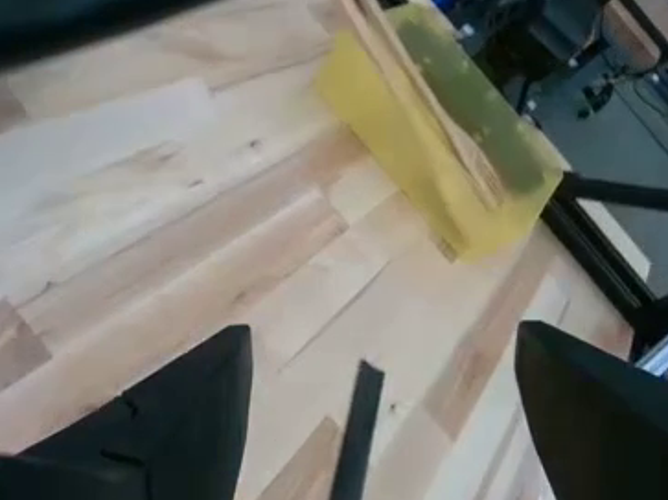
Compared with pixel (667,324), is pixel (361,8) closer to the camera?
yep
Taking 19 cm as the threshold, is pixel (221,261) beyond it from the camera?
yep
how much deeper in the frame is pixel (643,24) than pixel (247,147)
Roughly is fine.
135 cm
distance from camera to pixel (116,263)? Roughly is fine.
36 cm
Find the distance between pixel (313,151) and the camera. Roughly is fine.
53 cm
